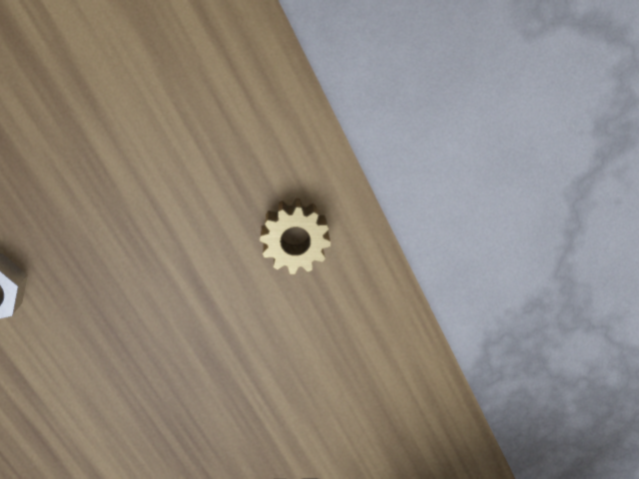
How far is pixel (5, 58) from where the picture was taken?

about 0.209 meters

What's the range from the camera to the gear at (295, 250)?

about 0.230 meters

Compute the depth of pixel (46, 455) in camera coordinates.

about 0.259 meters

